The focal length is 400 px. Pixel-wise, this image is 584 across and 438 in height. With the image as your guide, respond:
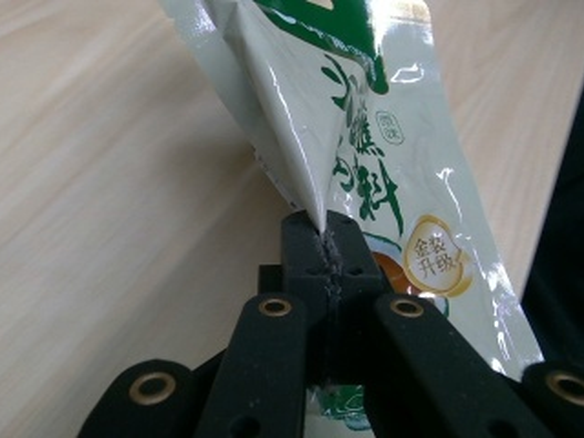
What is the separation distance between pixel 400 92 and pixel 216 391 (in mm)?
153

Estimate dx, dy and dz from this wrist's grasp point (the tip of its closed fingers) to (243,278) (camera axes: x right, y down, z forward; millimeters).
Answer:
(-26, 16, 47)

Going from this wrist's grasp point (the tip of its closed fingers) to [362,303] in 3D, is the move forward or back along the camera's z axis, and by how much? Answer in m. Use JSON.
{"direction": "back", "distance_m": 0.033}

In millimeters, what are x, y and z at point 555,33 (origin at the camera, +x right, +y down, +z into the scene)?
(185, -130, 282)

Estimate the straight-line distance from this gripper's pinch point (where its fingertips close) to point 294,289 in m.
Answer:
0.035

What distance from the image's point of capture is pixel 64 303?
0.139m

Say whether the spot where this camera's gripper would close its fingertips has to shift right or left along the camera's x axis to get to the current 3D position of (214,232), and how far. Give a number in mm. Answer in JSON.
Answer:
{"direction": "left", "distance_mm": 39}

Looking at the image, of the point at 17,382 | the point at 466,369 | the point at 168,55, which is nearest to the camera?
the point at 466,369

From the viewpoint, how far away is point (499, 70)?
9.89 inches

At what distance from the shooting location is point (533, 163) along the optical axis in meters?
0.227

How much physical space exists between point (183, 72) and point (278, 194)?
0.078 meters

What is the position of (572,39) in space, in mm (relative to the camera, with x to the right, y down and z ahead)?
(198, -127, 284)

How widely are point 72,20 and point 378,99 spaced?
15.1 centimetres

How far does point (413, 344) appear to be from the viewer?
0.064 meters

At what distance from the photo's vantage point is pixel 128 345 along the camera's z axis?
140 millimetres

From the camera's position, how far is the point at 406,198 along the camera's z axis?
14.8cm

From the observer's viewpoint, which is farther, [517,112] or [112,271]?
[517,112]

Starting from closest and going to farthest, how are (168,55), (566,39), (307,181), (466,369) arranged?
1. (466,369)
2. (307,181)
3. (168,55)
4. (566,39)

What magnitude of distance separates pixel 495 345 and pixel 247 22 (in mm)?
133

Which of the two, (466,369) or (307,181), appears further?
(307,181)

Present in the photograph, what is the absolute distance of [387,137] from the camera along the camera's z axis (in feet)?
0.517

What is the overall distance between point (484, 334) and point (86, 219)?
15.3 cm

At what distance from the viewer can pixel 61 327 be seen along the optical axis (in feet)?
0.448

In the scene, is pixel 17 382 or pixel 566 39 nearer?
pixel 17 382

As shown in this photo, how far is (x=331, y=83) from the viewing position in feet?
0.426

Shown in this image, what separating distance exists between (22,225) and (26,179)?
0.019m

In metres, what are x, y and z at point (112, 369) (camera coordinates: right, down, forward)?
(-0.063, 0.053, 0.136)
